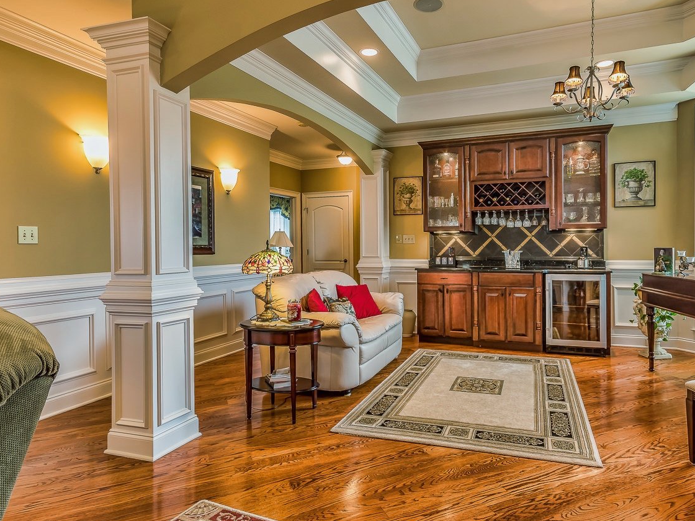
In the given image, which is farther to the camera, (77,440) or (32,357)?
(77,440)

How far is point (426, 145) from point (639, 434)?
3925mm

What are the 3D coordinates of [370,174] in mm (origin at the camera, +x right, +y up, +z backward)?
(337, 1167, -5679)

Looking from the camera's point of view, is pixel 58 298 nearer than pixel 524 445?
No

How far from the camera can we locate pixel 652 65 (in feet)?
13.1

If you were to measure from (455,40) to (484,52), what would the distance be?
34 centimetres

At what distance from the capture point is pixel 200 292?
9.14 ft

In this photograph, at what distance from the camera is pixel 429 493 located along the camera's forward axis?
6.82 ft

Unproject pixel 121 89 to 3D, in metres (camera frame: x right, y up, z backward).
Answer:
(-1.31, 1.00, -2.60)

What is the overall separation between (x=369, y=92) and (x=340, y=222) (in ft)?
11.2

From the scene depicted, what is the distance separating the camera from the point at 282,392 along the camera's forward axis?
318cm

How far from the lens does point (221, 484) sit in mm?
2274

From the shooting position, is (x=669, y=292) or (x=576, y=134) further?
(x=576, y=134)

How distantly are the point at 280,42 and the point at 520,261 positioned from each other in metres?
3.80

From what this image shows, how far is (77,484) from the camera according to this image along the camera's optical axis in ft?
7.78

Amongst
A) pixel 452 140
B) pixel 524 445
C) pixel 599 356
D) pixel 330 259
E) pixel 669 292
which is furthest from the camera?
pixel 330 259

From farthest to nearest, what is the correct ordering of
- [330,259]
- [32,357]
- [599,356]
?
1. [330,259]
2. [599,356]
3. [32,357]

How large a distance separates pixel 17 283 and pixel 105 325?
0.76 metres

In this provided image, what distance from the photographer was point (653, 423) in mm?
2676

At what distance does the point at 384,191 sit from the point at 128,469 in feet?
14.1

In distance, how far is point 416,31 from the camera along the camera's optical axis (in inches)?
154

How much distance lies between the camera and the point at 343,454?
2.52 m

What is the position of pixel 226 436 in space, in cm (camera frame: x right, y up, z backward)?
(-76, -113, -284)
